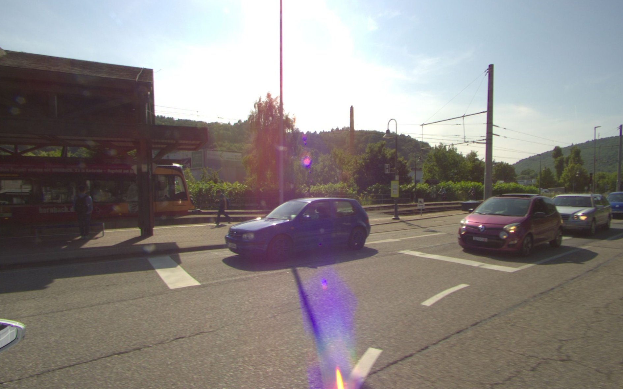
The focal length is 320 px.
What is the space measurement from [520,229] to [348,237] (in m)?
4.14

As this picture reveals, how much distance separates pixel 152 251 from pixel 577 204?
16.6 m

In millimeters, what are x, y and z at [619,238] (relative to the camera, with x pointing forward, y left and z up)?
(11097, -10610, -1461)

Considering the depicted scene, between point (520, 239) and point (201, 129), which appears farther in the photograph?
point (201, 129)

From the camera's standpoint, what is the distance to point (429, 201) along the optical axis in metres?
40.8

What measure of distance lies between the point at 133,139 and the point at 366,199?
1095 inches

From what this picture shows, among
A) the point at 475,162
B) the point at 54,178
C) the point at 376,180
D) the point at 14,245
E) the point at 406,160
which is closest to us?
the point at 14,245

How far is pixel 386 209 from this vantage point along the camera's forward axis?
2970 cm

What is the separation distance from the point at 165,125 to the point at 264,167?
1009 inches

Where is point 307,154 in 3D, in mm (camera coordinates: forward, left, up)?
(53090, 710, 6353)

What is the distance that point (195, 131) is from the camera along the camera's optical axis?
34.5 ft

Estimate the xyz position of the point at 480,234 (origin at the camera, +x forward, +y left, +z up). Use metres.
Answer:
(8.06, -4.23, -0.96)

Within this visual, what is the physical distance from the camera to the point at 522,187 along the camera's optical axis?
5378cm

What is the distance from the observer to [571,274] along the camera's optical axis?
245 inches

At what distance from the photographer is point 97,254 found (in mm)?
7824

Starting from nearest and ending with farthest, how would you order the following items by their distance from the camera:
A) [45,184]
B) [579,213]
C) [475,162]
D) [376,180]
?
[579,213] → [45,184] → [376,180] → [475,162]

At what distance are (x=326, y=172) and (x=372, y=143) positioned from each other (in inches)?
467

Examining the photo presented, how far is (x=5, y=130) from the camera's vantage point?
27.9 feet

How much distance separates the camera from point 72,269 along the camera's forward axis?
22.3 feet

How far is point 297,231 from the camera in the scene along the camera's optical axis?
25.1 feet

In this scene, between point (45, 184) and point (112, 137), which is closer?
point (112, 137)

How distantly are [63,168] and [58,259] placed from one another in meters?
12.1

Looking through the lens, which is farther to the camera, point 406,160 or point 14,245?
point 406,160
